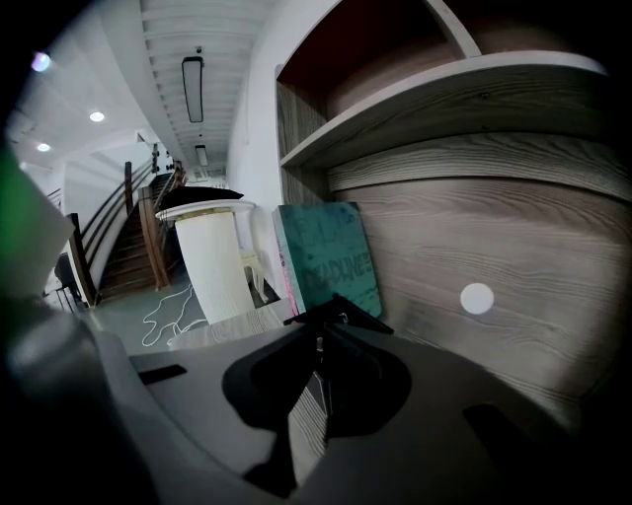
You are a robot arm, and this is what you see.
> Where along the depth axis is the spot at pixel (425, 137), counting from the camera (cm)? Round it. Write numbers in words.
Fourteen centimetres.
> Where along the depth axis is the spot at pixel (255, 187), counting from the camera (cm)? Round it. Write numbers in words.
One hundred four centimetres.
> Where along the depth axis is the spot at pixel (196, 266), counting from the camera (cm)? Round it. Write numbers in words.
Fifty-eight centimetres.
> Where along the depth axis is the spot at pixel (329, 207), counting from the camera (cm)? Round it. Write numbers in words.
Twenty-seven centimetres.
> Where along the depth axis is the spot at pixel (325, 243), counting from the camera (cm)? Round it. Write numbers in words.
Twenty-five centimetres.
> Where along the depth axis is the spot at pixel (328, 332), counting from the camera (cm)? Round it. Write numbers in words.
Ten centimetres.
